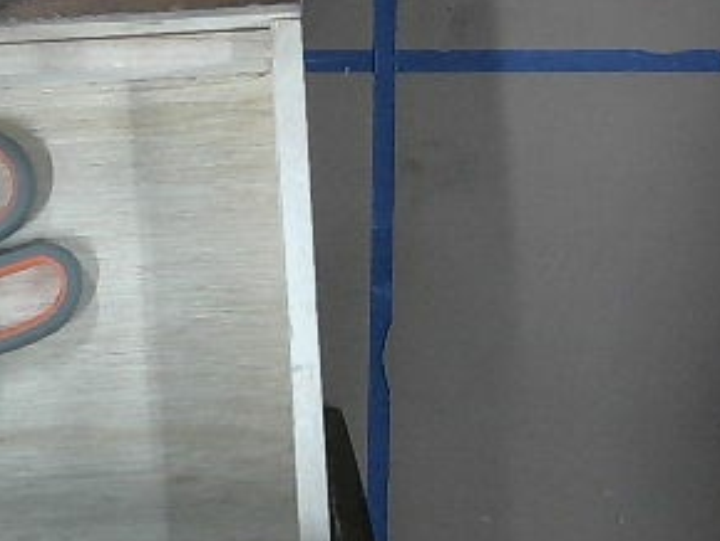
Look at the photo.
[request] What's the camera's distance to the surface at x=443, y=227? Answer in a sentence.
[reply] That's 52.5 centimeters.
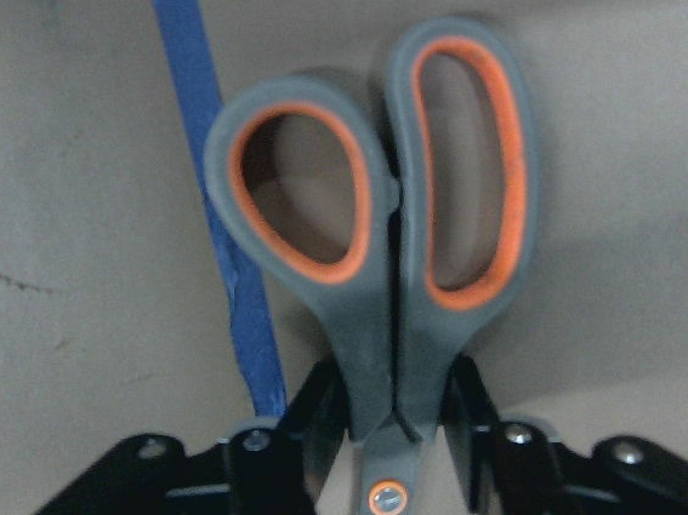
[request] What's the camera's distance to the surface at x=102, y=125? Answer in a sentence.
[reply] That's 13.1 centimeters.
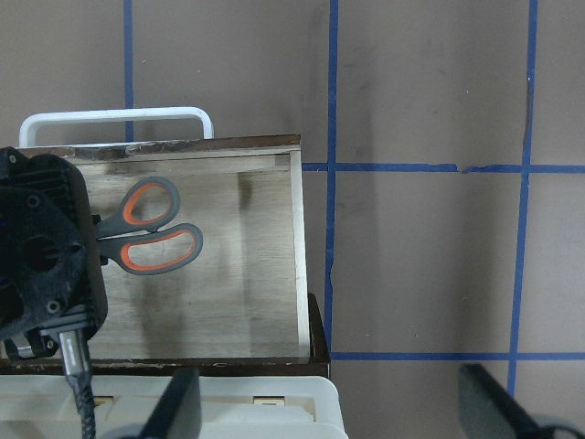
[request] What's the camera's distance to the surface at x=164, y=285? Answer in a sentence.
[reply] That's 40.5 centimeters.
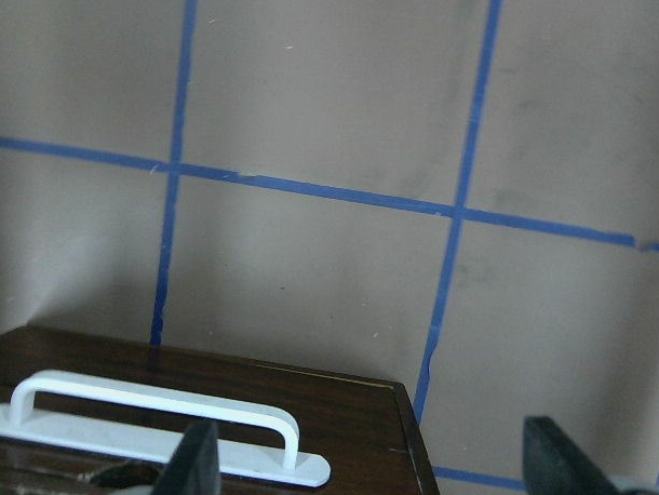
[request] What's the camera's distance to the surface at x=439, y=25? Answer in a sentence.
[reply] That's 40.3 centimeters.
